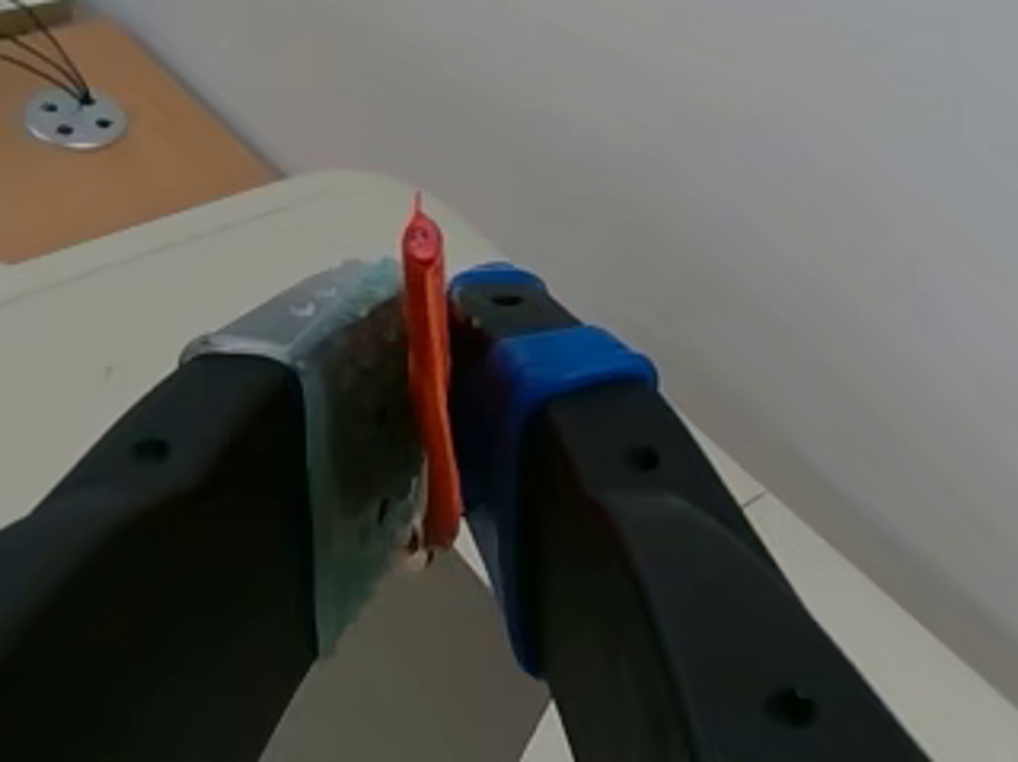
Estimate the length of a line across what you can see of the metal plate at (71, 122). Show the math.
Actual size ≈ 7.4 cm
Edges: (23, 119), (126, 119)
Apparent size = 126 − 23 = 103 px
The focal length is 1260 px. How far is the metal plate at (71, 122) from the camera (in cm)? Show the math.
Distance = focal length × actual size / apparent size = 1260 × 7.4 / 103 = 90.5 cm
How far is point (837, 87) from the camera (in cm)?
63.0
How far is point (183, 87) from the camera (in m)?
1.019
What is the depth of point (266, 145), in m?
0.976
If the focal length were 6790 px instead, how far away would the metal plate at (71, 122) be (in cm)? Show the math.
Distance = focal length × actual size / apparent size = 6790 × 7.4 / 103 = 487.8 cm
